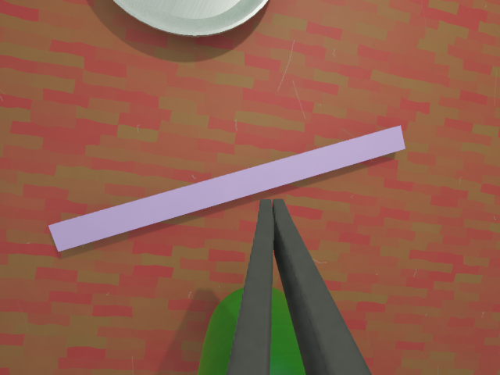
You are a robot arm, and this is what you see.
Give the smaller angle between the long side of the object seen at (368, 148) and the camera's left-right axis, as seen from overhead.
16 deg.
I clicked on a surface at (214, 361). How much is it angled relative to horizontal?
87 deg.
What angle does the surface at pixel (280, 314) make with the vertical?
4 deg.
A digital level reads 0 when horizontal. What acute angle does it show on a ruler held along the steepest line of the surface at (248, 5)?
29 deg.
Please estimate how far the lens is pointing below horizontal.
81 deg.
